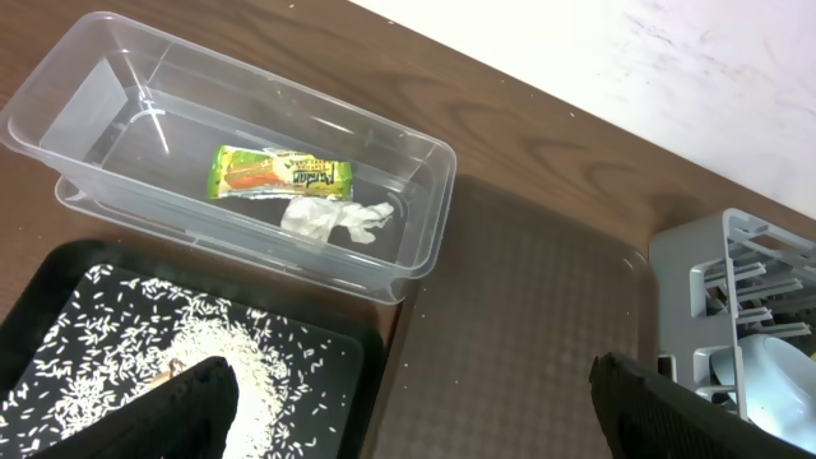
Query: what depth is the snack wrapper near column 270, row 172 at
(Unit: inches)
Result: Somewhere near 16.1 inches.
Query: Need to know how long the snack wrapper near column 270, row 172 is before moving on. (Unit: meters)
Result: Maybe 0.131 meters.
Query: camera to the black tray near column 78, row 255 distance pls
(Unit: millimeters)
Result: About 344 millimeters.
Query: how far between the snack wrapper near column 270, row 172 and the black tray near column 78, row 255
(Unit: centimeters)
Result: Straight line: 17.4 centimeters.
